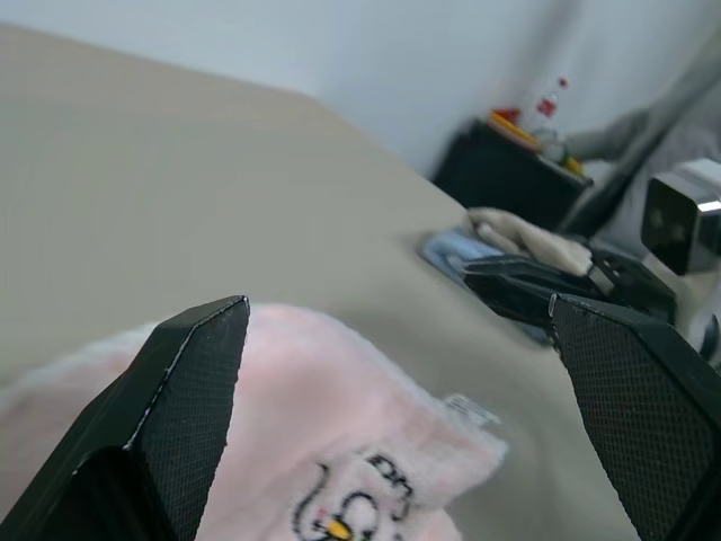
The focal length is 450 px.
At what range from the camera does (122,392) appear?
0.06 meters

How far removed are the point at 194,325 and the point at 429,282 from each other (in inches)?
14.73

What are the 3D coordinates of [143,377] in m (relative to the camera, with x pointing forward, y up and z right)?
(0.067, -0.016, -0.033)

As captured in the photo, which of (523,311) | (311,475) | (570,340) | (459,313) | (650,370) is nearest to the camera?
(650,370)

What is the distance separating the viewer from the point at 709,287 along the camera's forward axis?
8.24 inches

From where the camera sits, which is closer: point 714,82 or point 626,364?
point 626,364

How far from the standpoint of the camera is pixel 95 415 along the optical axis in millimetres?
62

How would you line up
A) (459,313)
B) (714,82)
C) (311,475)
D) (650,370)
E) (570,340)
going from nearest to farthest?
1. (650,370)
2. (570,340)
3. (311,475)
4. (459,313)
5. (714,82)

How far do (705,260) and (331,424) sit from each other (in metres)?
0.19

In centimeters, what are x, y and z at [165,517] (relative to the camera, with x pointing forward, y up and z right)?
(6.3, -3.5, -2.8)

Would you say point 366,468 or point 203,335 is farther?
point 366,468

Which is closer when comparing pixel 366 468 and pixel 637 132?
pixel 366 468

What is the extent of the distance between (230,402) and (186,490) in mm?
24

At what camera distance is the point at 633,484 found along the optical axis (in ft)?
0.24

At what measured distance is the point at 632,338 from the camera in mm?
75

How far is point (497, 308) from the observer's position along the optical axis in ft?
0.74

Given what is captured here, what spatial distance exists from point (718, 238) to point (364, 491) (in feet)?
0.62

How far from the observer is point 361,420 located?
188mm

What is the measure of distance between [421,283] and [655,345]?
1.167ft

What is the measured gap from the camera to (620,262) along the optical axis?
23.6 centimetres

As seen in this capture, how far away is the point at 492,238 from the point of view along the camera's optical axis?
47.6cm

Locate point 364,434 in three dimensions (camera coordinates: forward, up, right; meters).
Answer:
(0.185, -0.068, 0.002)
